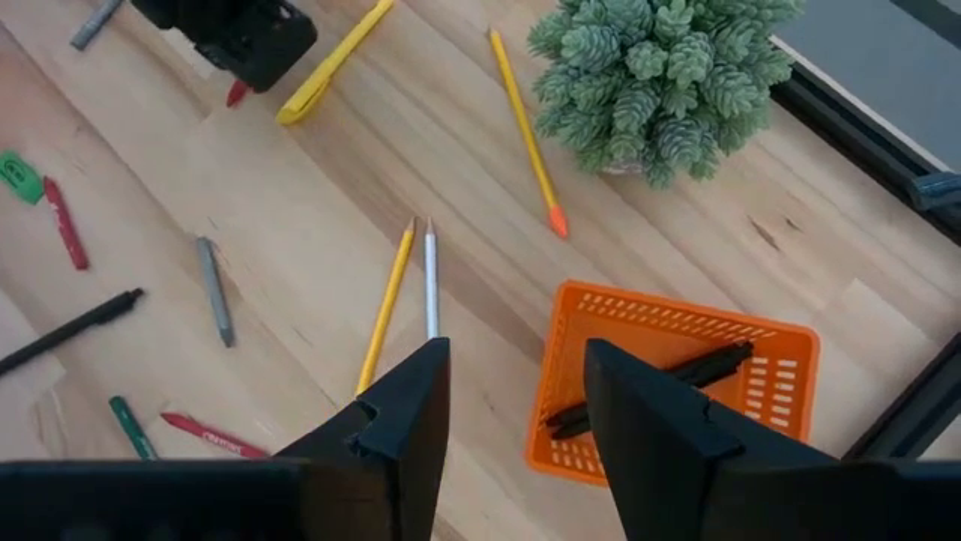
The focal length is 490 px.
Numbering them 1 and 2 from the left in this photo, which gets number 1, the yellow pencil near column 385, row 313 or the black pen near column 122, row 302?
A. the black pen B. the yellow pencil
Answer: A.
Is it true or false that the black pen near column 122, row 302 lies on the side of the yellow pencil near column 385, row 313 opposite the left?
A. false B. true
Answer: A.
